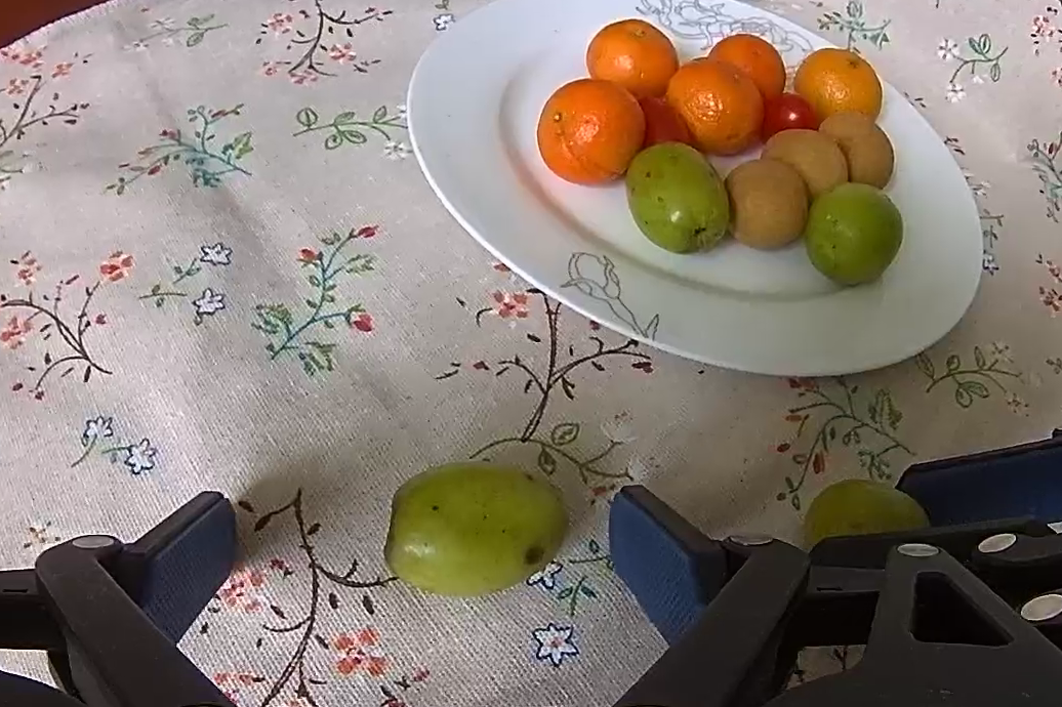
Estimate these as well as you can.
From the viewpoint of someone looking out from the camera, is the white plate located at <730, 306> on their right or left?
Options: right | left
right
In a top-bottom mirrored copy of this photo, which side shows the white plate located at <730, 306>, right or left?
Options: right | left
right
